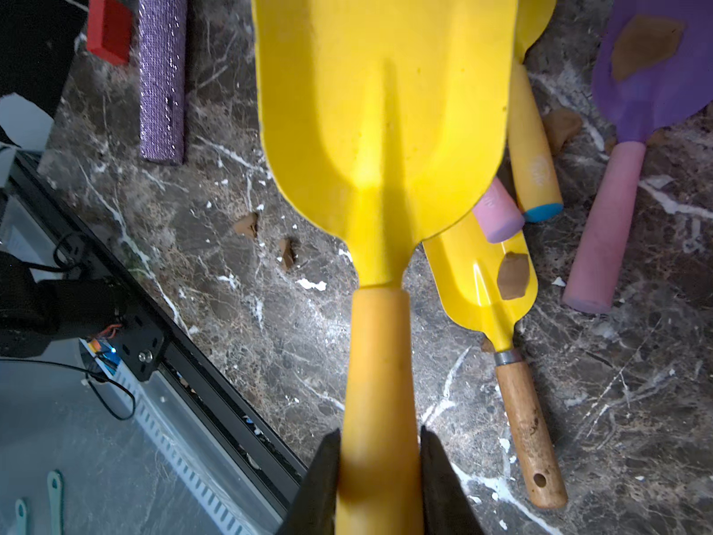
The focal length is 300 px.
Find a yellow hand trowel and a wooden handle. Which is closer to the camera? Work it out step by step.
Yellow hand trowel: at (384, 79), depth: about 9.9 cm
Wooden handle: at (538, 463), depth: about 18.5 cm
Depths: 9.9 < 18.5
Closer to the camera: yellow hand trowel
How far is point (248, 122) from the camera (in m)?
0.308
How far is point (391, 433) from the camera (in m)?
0.077
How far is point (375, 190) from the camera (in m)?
0.102
